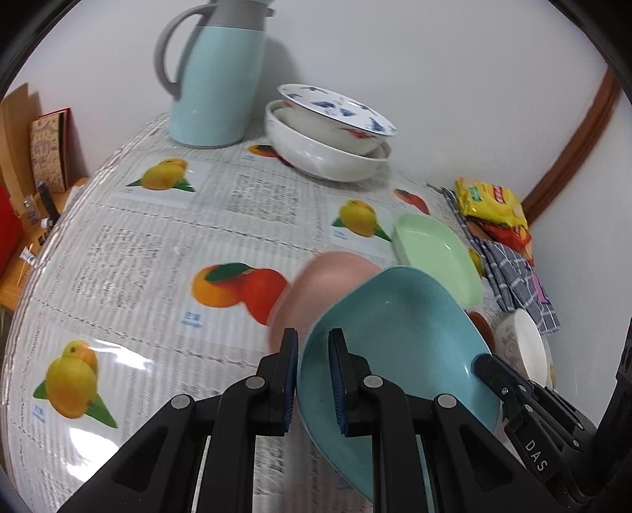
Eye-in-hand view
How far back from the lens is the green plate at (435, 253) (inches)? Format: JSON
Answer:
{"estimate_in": 12.8}
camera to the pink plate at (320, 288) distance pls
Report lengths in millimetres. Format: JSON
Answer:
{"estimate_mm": 204}
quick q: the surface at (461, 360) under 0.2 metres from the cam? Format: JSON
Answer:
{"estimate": true}
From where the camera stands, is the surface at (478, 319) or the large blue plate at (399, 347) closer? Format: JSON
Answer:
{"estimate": "large blue plate at (399, 347)"}
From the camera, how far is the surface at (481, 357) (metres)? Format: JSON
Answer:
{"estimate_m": 0.140}
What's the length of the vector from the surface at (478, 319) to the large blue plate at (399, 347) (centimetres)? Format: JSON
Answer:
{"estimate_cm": 17.0}
